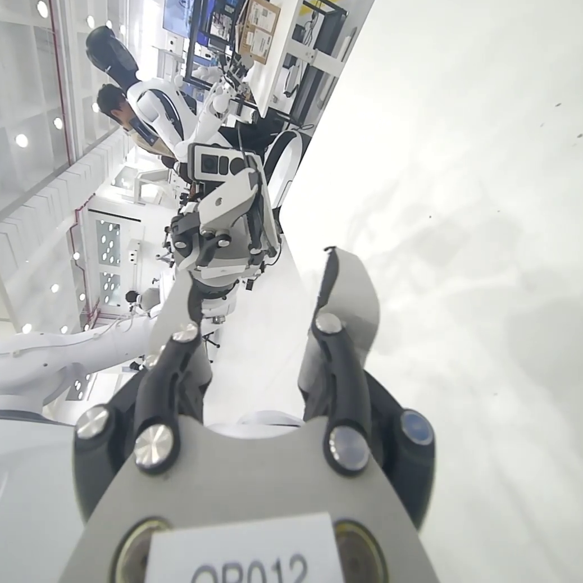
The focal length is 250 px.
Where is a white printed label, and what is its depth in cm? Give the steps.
Location: (282, 549)
Edges: (150, 548), (336, 548)
Size in pixels = 336 - 150 = 186 px
Physical size ≈ 3.3 cm
Distance = focal length × physical size / size in pixels = 250 × 3.3 / 186 = 4.4 cm
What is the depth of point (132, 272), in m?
5.10
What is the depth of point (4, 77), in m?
3.23
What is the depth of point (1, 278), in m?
3.35
